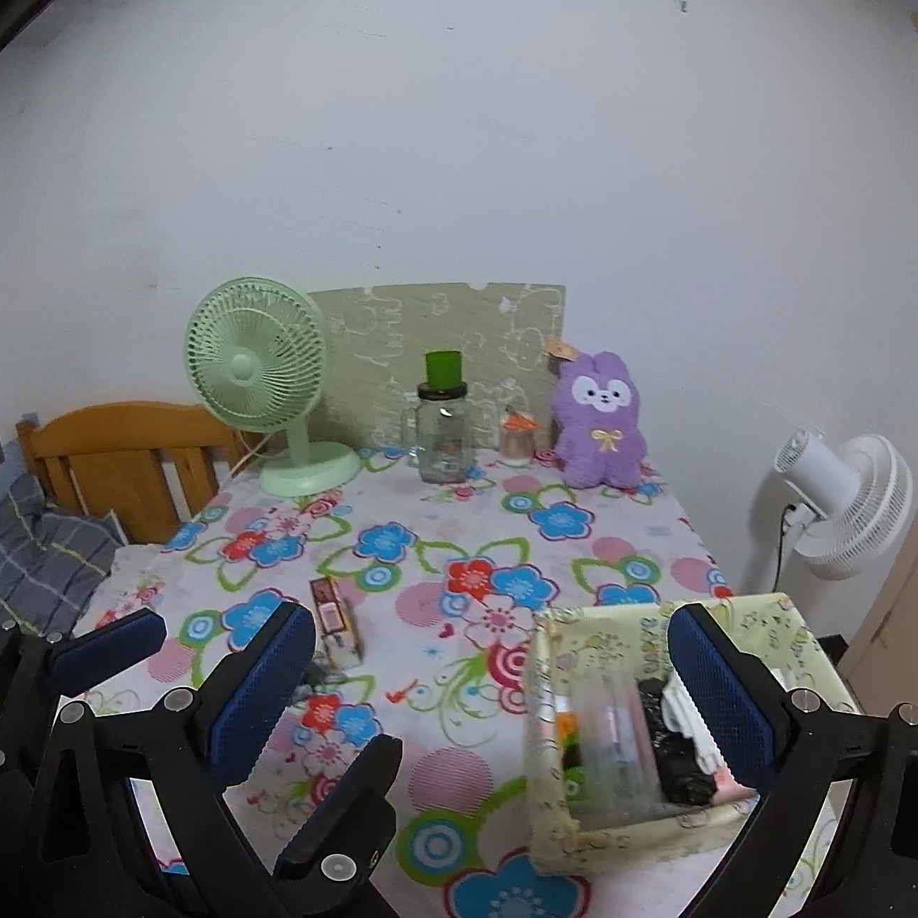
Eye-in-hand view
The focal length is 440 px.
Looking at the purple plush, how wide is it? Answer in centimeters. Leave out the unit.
11.6
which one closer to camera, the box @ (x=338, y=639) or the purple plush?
box
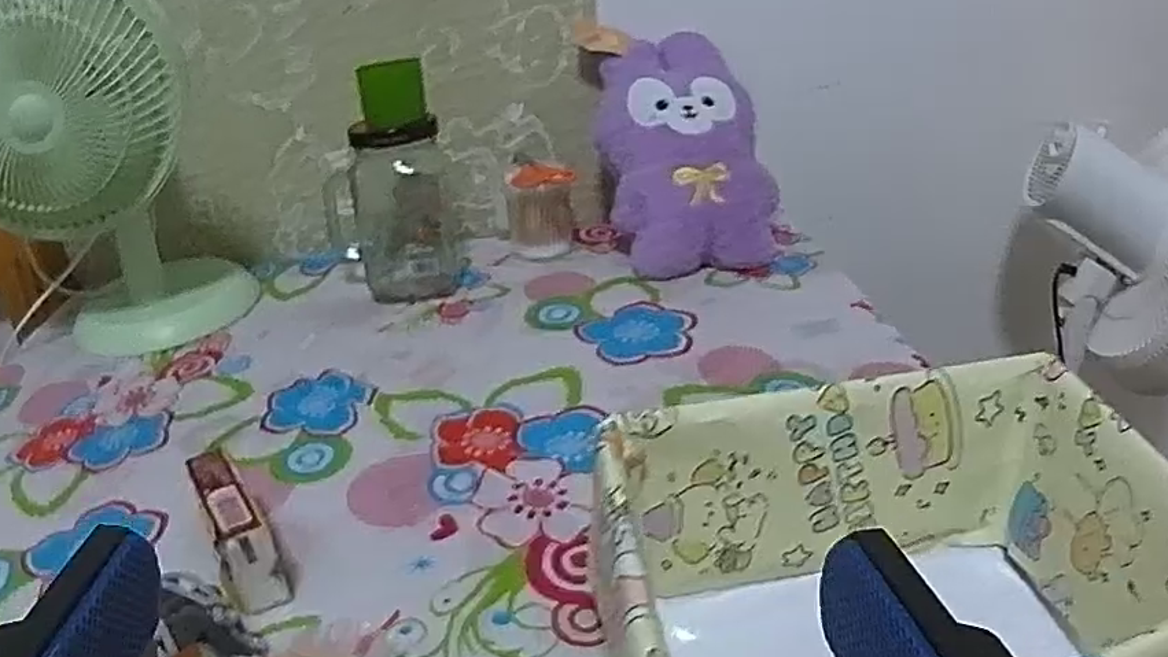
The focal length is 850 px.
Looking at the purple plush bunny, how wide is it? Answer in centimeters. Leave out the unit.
11.8
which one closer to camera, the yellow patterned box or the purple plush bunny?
yellow patterned box
